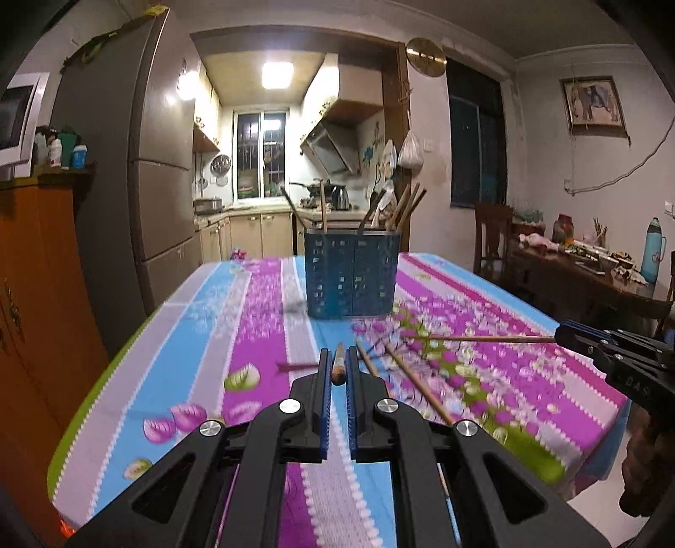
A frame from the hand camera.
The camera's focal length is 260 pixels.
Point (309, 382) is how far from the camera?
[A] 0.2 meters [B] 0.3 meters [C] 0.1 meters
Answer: [C]
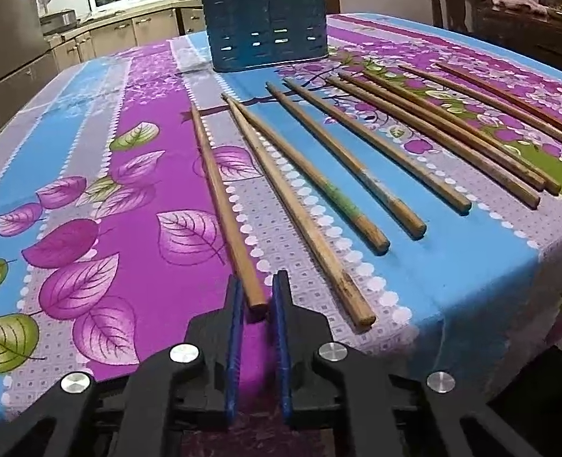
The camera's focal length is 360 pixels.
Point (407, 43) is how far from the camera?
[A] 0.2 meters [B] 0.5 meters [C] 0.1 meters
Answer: [B]
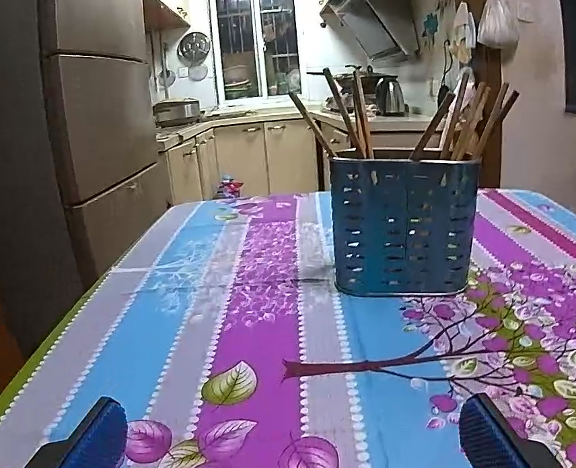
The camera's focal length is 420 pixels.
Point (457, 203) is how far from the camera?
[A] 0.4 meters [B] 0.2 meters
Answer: [A]
